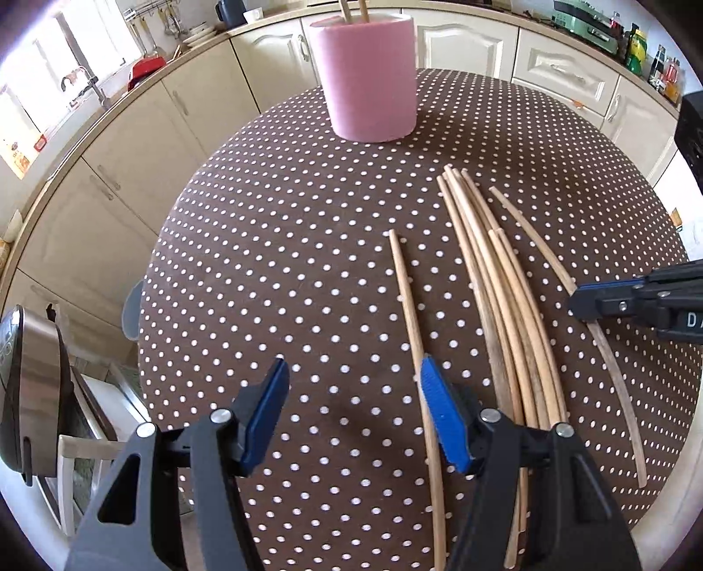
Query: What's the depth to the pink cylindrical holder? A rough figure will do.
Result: Approx. 15 centimetres
